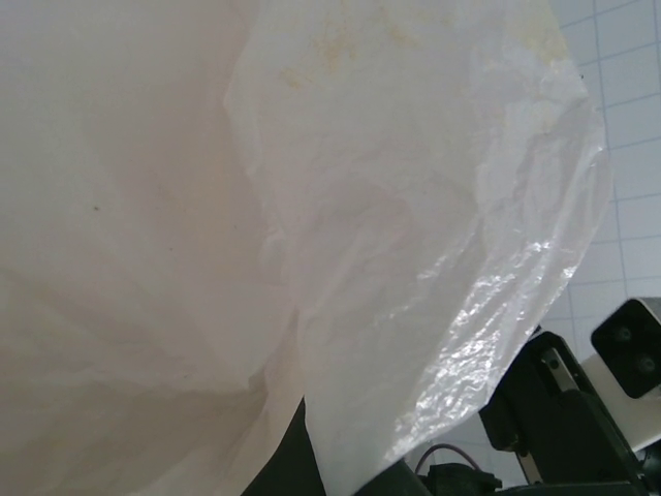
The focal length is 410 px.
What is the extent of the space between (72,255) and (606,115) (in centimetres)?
75.5

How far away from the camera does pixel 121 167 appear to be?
250mm

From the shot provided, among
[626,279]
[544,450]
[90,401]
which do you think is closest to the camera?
[90,401]

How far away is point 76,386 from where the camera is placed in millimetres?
210

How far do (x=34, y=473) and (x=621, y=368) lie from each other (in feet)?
1.006

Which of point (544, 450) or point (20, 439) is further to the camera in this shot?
point (544, 450)

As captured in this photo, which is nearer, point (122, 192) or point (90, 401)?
point (90, 401)

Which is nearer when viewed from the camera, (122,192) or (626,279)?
(122,192)

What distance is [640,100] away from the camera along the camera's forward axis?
0.622 m

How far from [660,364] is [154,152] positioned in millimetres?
318

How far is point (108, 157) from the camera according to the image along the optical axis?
24.4cm

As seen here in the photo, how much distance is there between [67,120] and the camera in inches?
8.85

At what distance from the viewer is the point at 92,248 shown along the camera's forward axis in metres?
0.226

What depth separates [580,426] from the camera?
22.5cm

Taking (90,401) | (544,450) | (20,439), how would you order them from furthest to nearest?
(544,450) → (90,401) → (20,439)

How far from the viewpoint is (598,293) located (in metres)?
0.683

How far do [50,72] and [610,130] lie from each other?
746mm

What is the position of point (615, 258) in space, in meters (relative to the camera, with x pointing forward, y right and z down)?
(0.666, 0.475, 0.015)

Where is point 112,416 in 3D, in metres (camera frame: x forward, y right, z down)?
(0.224, -0.121, 0.093)

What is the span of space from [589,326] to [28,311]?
786 millimetres

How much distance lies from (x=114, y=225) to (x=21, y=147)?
0.059 metres

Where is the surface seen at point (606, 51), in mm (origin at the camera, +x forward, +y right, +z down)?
(630, 437, -312)

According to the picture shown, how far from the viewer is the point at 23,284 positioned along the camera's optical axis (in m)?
0.198
